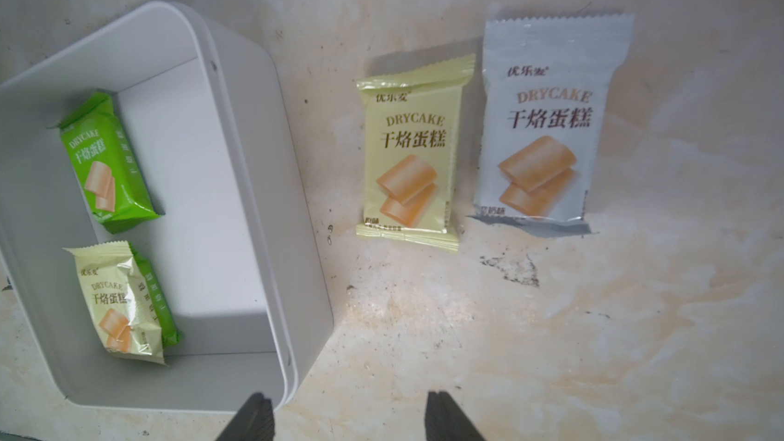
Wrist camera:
Gripper needs to go left or right to reach the yellow packet at <412, 157>?

Right.

The gripper needs to line up with the white packet at <542, 118>; what side-to-side move does that take?

Right: 80 millimeters.

The white packet at <542, 118> — depth?

About 132 millimeters.

